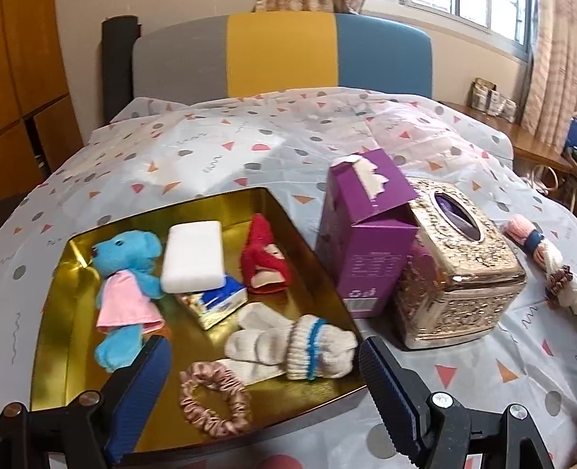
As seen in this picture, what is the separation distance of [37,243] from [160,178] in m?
0.256

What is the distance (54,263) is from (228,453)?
368 millimetres

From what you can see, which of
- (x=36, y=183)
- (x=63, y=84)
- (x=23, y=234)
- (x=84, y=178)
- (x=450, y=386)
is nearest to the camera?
(x=450, y=386)

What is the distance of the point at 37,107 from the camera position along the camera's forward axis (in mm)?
829

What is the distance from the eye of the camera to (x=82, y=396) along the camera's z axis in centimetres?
5.9

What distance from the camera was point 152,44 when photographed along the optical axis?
842mm

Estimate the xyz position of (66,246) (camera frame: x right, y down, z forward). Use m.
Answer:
(-0.273, 0.009, 0.286)

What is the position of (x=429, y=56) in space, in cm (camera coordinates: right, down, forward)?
(54.2, -67.9, 86.4)

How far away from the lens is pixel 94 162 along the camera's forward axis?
2.065ft

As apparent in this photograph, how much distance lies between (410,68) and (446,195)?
86.9cm

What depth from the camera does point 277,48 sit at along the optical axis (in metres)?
0.856

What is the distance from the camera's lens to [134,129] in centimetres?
75.7

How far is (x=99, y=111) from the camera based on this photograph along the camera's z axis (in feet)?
3.782

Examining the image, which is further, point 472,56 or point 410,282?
point 472,56

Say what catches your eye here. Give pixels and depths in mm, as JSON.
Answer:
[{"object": "socks", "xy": [291, 347], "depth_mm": 205}, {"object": "slick cloth", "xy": [219, 154], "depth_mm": 546}, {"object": "gold tray", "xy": [49, 355], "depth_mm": 188}]

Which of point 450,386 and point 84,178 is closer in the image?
point 450,386

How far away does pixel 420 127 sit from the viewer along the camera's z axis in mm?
621

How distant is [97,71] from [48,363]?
1.417 metres
